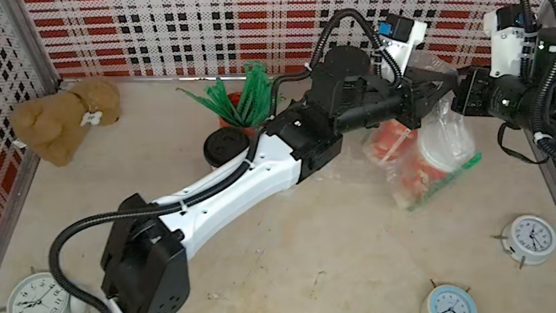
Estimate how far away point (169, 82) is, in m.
1.274
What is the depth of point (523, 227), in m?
0.927
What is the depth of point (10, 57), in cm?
109.8
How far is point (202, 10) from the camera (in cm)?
112.5
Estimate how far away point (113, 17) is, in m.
1.135
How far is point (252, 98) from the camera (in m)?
0.993
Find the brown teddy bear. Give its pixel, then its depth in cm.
(53, 125), 98.5 cm
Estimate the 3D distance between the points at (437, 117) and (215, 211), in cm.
37.5
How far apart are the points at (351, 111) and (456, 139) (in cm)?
20.4
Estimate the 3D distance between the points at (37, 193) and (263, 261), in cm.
50.4
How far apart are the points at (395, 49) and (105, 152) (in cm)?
70.0
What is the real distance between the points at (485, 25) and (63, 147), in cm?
84.6
